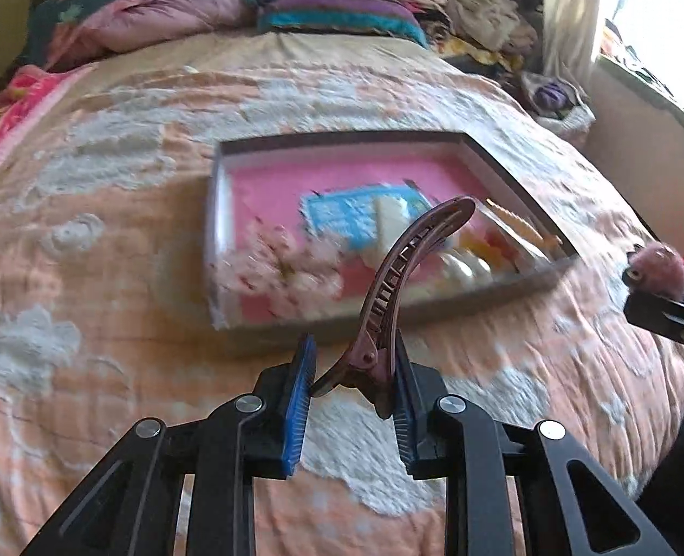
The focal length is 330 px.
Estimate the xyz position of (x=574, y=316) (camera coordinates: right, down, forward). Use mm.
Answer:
(218, 39, 257)

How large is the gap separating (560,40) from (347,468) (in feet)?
6.701

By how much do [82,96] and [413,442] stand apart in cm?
83.5

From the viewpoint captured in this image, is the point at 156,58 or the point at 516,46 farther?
the point at 516,46

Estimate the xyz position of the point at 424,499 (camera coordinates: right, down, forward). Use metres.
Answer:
(0.048, 0.134, 0.163)

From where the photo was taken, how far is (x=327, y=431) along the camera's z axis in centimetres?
18.5

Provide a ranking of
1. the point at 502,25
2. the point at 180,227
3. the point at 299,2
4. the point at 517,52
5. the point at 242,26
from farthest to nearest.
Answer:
the point at 517,52
the point at 502,25
the point at 242,26
the point at 299,2
the point at 180,227

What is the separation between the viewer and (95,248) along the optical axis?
0.245 meters

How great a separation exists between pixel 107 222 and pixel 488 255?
35.1 centimetres

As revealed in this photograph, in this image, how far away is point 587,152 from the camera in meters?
1.372

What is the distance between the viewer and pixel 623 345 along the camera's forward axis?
23.9 cm

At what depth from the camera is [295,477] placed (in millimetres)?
166

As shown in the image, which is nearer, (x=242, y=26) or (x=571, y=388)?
(x=571, y=388)

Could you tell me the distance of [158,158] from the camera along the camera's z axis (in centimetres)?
33.9

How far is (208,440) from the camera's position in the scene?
0.066m

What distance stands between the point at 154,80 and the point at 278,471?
28.21 inches

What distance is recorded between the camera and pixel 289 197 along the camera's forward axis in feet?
1.027

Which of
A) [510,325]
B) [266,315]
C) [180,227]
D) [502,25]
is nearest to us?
[266,315]

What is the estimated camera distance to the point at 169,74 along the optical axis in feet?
1.696

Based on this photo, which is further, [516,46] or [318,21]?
[516,46]

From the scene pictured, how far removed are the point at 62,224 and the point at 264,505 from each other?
326 millimetres

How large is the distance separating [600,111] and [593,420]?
1.816m

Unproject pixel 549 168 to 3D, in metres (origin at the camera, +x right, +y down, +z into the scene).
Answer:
(0.327, -0.169, 0.429)
